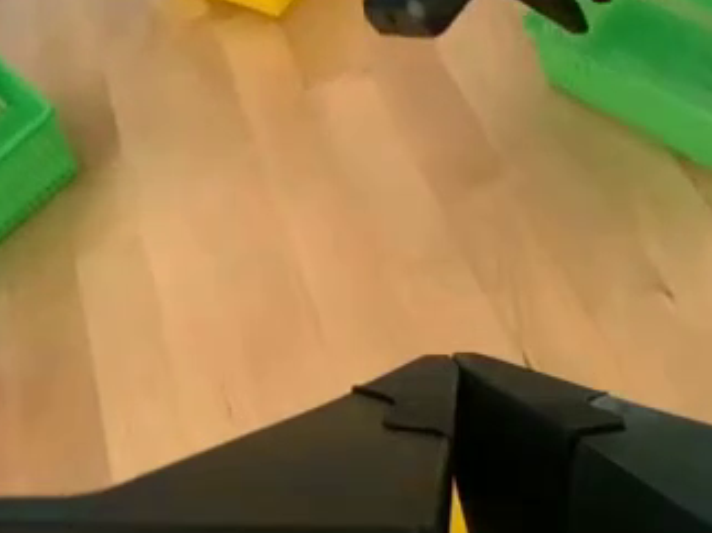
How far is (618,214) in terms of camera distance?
1.376 feet

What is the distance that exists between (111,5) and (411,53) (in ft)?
0.909

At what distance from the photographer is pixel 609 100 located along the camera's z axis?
433mm

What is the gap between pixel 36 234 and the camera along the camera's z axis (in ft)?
1.678

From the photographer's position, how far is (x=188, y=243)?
47.8cm

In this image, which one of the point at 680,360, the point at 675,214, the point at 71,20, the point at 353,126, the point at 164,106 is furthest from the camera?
the point at 71,20

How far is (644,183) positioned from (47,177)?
1.318ft

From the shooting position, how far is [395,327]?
16.38 inches

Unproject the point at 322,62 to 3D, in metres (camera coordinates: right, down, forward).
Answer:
(-0.024, -0.151, 0.530)

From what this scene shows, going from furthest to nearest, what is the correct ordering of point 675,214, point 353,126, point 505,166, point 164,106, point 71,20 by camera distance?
point 71,20 → point 164,106 → point 353,126 → point 505,166 → point 675,214

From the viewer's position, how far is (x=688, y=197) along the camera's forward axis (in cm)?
41.5

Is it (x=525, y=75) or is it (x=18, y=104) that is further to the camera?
(x=18, y=104)

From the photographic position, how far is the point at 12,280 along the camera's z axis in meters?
0.496

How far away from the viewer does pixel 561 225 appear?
424 mm

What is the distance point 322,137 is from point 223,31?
146mm

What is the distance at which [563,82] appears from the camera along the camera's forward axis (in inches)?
17.94

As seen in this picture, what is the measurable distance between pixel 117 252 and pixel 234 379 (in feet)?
0.439

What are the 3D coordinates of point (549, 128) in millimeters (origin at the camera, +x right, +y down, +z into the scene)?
(126, -89, 458)

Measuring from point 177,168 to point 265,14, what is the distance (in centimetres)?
15.2

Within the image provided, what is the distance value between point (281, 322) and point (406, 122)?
0.163m

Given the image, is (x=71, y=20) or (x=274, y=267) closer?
(x=274, y=267)

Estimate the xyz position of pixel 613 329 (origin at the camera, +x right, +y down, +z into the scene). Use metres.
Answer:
(0.142, 0.035, 0.387)
